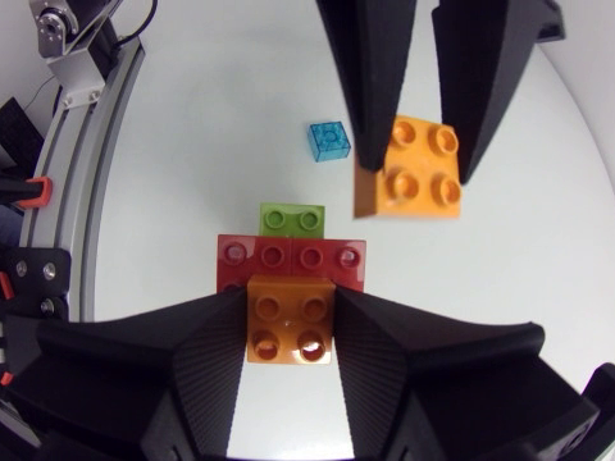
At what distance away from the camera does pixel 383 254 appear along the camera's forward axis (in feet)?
0.82

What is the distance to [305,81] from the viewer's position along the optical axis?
299 millimetres

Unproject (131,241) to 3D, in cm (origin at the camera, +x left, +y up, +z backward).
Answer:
(15.6, -1.1, -22.5)

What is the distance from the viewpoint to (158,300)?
21.5cm

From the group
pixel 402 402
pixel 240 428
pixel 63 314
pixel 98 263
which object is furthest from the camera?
pixel 98 263

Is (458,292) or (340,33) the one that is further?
(458,292)

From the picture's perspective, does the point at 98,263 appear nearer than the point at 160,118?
Yes

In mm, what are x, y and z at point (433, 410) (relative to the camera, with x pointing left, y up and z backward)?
(-19, -27, -34)

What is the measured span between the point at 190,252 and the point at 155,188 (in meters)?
0.07

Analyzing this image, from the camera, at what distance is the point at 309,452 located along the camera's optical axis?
19.3cm

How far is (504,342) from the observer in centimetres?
4.0

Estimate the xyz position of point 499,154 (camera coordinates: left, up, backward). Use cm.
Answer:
(-24.8, 9.4, -30.9)

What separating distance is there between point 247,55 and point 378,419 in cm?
36.7

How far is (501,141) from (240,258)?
37.3 centimetres

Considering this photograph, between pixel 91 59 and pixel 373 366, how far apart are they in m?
0.33

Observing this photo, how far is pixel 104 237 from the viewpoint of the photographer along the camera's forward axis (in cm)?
22.2

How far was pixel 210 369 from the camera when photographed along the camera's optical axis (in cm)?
6.0

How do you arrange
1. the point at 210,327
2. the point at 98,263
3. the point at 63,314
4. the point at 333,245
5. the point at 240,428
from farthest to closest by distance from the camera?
the point at 98,263 > the point at 240,428 > the point at 63,314 > the point at 333,245 > the point at 210,327

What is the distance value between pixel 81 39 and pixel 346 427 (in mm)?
440

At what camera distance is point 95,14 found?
167 millimetres

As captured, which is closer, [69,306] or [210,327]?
[210,327]

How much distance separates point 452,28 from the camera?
8.5 cm

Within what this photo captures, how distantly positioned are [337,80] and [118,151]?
256 millimetres
